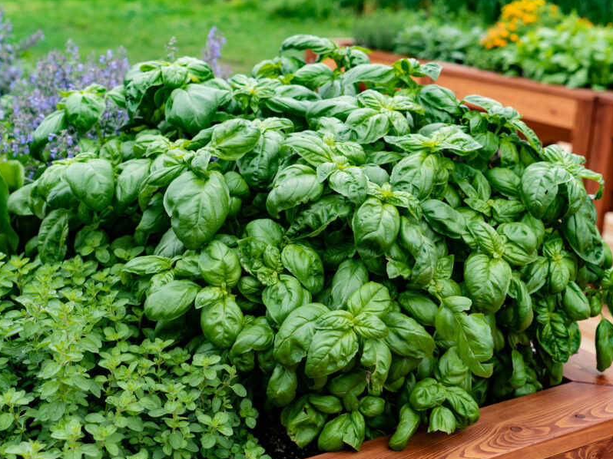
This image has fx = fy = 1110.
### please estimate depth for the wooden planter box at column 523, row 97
The depth is 367.4 centimetres.

